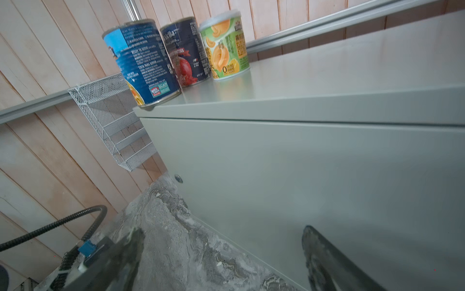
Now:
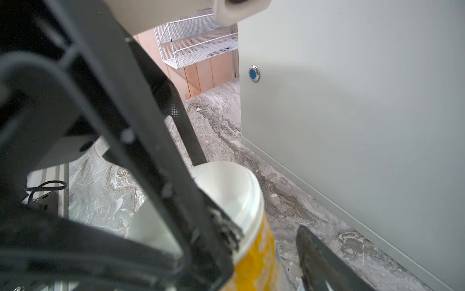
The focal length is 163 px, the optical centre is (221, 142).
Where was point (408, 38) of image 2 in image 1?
[224, 176]
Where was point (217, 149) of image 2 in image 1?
[174, 232]
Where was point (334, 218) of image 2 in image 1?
[260, 268]
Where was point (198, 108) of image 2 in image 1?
[158, 193]
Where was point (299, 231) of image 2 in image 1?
on the gripper
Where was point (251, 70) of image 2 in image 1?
[175, 177]
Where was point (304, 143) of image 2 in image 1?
[222, 219]
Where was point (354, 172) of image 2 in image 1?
[250, 236]
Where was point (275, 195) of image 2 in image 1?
[220, 263]
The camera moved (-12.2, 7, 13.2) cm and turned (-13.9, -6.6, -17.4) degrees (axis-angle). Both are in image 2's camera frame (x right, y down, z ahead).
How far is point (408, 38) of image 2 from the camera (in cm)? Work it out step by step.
In image 1: (224, 176)
Lens distortion: small, but non-square pixels can throw off triangulation
Depth by eye ~ 13.1 cm
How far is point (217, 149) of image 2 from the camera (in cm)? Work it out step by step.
In image 1: (174, 232)
Lens distortion: small, but non-square pixels can throw off triangulation
Depth by eye ~ 41.5 cm
